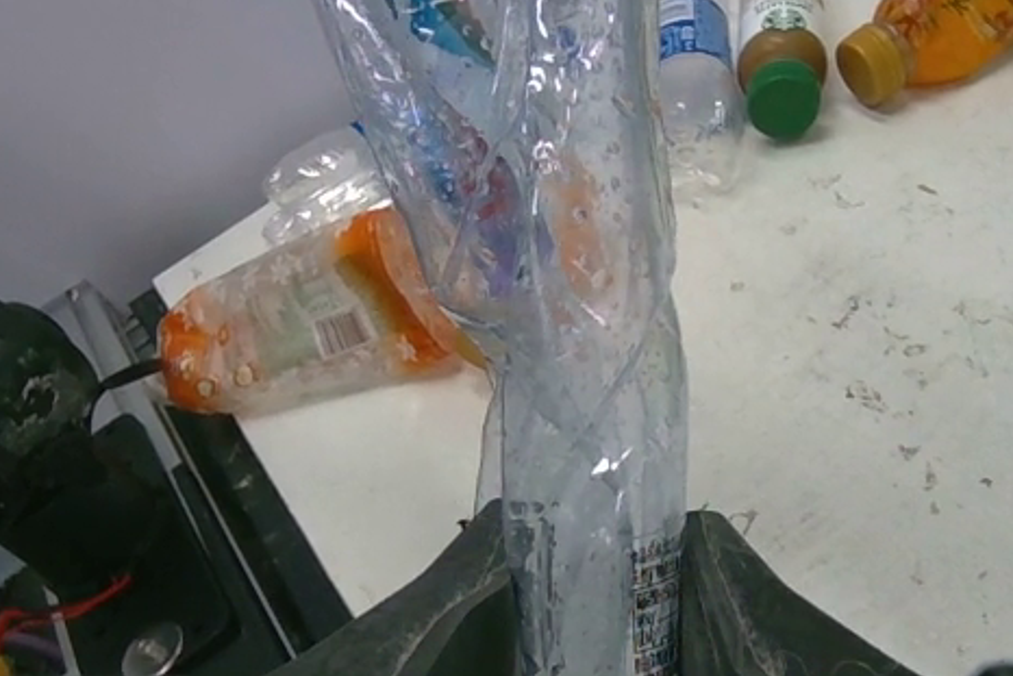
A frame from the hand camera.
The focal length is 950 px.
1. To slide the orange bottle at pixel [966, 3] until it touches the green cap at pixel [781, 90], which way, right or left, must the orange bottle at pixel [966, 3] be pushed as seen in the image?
left
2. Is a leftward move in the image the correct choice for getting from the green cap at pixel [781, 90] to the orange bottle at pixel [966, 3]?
no
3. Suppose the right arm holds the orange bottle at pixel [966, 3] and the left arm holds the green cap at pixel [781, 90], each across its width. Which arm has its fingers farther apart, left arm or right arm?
right arm
